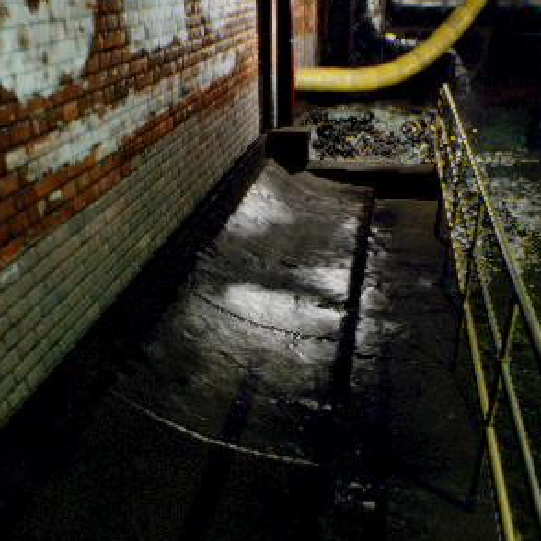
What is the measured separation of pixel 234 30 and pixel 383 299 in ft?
10.3

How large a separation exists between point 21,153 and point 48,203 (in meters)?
0.31

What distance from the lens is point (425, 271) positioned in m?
5.55

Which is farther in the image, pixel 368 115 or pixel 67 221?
pixel 368 115

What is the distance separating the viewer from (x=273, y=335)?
168 inches

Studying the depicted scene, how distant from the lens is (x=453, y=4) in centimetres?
1270

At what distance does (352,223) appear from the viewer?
250 inches

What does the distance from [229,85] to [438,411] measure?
387 centimetres

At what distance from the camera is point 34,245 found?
279 cm

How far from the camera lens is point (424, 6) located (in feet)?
42.1

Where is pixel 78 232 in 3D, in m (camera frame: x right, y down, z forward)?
(-1.05, -0.19, 3.20)

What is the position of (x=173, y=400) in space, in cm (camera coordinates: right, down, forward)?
(-57, 77, 341)

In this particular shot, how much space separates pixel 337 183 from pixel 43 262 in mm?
5169

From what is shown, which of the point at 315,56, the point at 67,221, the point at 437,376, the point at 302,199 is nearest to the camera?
the point at 67,221

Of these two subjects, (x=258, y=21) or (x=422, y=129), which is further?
(x=422, y=129)

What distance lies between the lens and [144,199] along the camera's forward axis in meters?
4.07

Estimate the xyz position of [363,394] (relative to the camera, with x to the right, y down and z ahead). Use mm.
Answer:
(618, 841, 3892)

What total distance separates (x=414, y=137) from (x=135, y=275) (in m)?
7.74

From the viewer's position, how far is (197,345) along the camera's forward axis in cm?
392

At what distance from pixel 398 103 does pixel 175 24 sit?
7784mm

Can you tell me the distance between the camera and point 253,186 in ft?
21.2

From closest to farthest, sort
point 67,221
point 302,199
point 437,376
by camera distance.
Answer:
point 67,221 < point 437,376 < point 302,199

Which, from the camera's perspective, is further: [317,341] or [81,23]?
[317,341]
